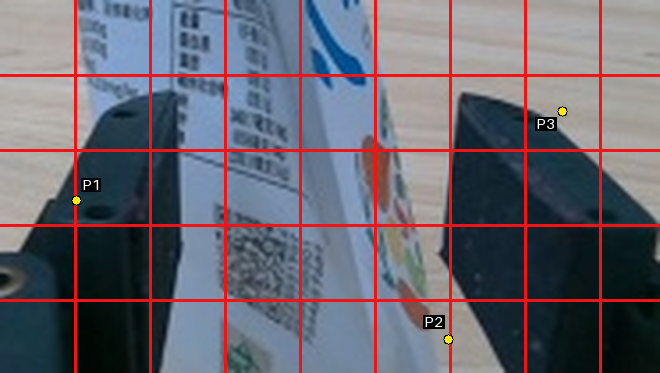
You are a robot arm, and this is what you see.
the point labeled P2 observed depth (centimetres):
20
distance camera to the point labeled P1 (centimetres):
7
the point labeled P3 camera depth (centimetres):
28
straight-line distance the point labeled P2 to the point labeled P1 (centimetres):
14
